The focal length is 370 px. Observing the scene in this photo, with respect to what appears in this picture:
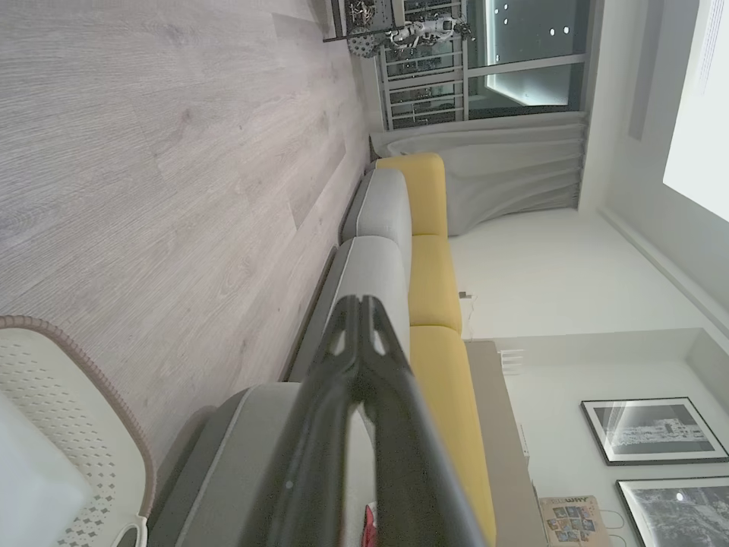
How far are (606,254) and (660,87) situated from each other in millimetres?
1517

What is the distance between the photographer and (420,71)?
357.6cm

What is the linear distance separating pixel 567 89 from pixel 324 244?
3.318m

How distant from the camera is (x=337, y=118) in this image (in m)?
2.266

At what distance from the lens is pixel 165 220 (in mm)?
717

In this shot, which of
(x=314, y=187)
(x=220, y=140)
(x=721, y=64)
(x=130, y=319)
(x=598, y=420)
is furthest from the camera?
(x=721, y=64)

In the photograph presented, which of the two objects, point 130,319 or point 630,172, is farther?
point 630,172

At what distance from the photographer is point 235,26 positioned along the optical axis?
3.404ft

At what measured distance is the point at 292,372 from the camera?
4.032ft

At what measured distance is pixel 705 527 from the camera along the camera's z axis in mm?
1688

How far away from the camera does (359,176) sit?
2.879 meters

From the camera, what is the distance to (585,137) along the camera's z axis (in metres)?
3.570

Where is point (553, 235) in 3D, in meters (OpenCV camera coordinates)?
(1.844, -0.368, 3.582)

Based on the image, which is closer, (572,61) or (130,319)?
(130,319)

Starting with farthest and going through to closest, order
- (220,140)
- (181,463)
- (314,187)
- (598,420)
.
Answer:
(598,420)
(314,187)
(220,140)
(181,463)

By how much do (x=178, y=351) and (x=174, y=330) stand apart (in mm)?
43

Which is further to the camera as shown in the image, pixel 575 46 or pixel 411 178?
pixel 575 46

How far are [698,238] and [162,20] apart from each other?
3.609 metres

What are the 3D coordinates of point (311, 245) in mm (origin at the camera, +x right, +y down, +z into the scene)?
(-231, -125, 1614)

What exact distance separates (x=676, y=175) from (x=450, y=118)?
6.684 feet

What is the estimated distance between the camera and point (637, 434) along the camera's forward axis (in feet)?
6.975

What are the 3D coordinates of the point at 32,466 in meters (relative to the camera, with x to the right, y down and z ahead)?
(-0.365, 0.213, 0.399)

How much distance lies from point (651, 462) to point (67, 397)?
262.6 cm
